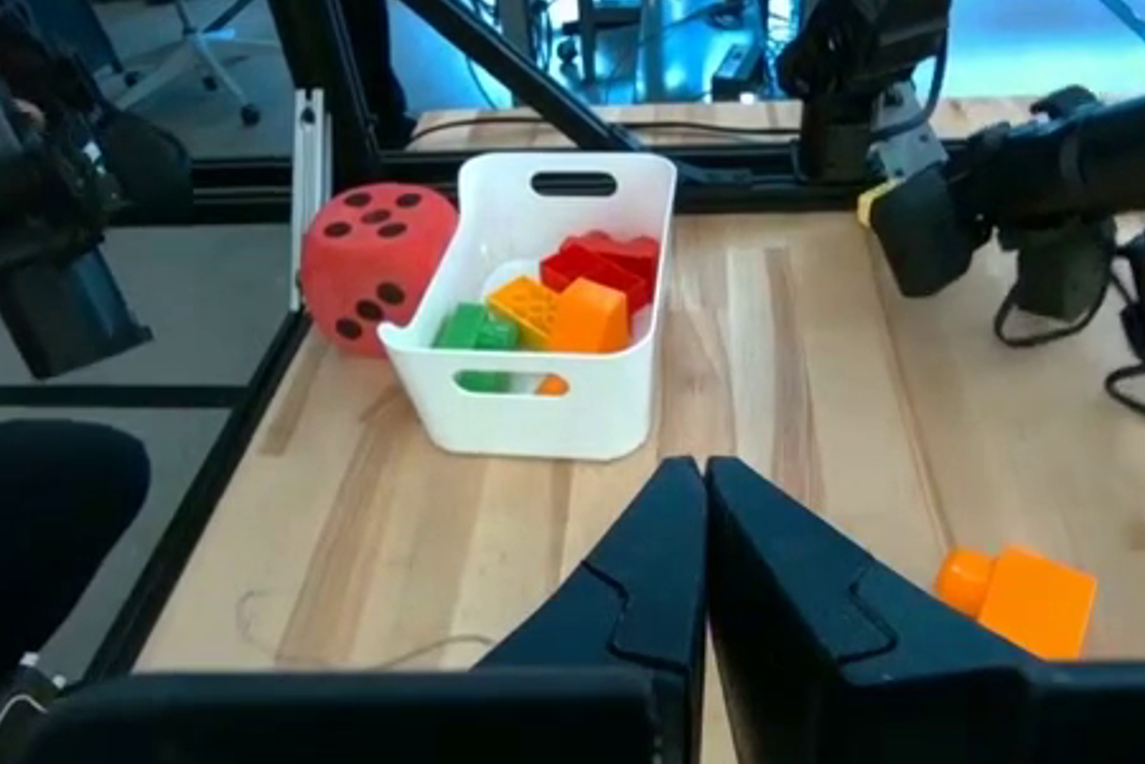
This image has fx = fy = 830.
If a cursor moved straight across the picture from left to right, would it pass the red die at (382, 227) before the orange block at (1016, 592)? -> yes
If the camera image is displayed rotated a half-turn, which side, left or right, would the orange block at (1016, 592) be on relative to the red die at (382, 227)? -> left
